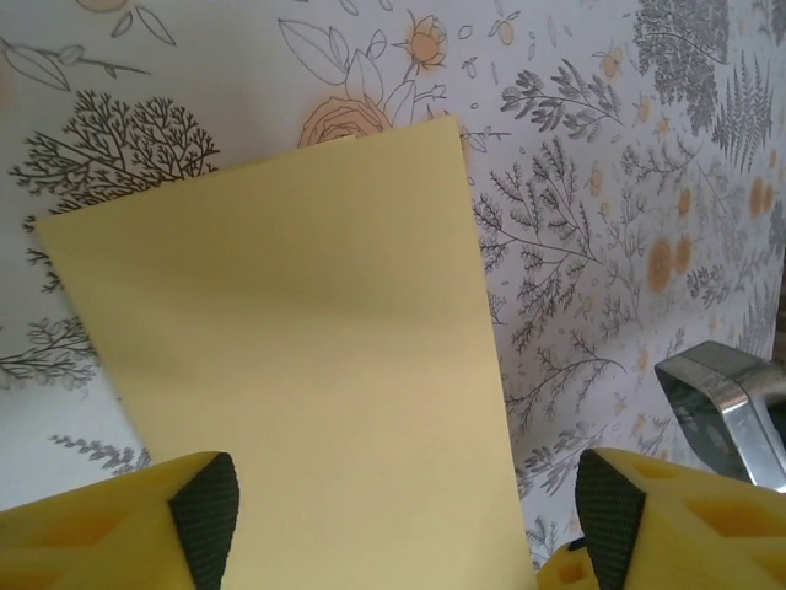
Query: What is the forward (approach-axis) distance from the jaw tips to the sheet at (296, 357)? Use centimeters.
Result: 4.6
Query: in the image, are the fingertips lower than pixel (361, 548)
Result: no
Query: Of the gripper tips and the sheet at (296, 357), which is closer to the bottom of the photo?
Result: the gripper tips
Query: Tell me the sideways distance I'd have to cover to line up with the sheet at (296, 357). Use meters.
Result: 0.031 left
